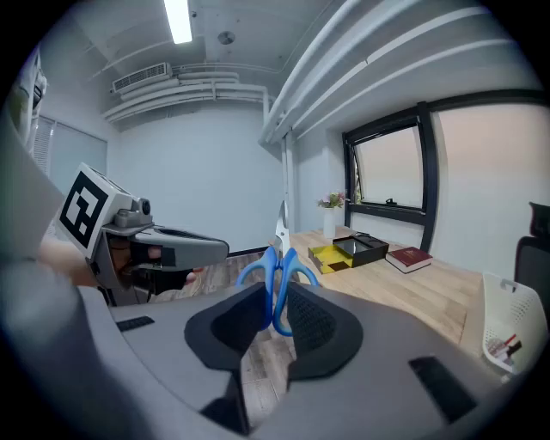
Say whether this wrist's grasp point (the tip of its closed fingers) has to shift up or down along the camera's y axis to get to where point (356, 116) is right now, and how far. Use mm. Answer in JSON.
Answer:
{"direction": "up", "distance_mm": 1007}

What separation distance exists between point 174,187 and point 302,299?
2449 mm

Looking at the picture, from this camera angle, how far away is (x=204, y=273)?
5.794 ft

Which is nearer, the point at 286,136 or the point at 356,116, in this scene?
the point at 356,116

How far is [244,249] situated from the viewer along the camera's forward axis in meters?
2.29

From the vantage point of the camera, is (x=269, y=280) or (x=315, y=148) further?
(x=315, y=148)

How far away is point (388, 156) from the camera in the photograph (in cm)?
97.6

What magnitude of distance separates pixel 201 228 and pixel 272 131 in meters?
1.92

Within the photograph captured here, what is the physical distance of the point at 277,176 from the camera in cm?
226.4

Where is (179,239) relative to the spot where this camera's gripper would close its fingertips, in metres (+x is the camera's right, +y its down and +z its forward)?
(-0.092, -0.033, 0.008)

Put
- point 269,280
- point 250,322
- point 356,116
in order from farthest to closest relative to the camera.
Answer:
point 356,116
point 269,280
point 250,322

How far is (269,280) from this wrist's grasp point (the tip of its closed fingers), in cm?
0.5

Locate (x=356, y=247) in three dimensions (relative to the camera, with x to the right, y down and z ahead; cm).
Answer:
(43.0, 15.4, 62.7)

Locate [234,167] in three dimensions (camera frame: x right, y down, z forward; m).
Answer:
(-0.701, -0.872, 2.025)

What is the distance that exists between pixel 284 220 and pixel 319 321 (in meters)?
0.11

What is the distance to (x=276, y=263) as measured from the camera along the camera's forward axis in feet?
0.41

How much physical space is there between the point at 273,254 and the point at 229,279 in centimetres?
183.4

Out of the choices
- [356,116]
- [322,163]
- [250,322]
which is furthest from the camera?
[322,163]

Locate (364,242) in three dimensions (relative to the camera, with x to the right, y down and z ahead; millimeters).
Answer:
(499, 132, 645)

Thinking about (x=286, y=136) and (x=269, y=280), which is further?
(x=286, y=136)

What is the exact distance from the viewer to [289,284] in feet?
0.34

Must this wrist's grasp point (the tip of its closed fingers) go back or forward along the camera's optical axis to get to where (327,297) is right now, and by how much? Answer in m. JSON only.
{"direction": "back", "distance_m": 0.034}

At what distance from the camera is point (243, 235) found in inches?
88.37

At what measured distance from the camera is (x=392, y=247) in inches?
25.98

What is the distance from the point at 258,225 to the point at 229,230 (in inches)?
20.40

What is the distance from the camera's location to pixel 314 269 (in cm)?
59.5

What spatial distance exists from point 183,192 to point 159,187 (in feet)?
1.49
